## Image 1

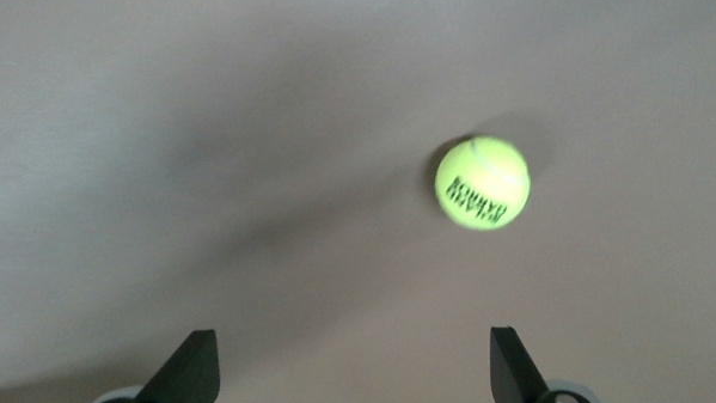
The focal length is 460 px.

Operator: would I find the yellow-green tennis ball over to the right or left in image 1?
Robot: right
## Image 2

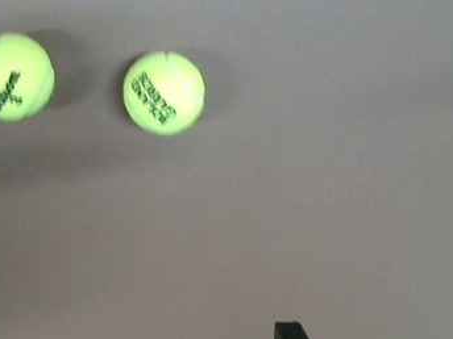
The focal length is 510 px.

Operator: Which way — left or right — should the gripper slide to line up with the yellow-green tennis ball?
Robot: left
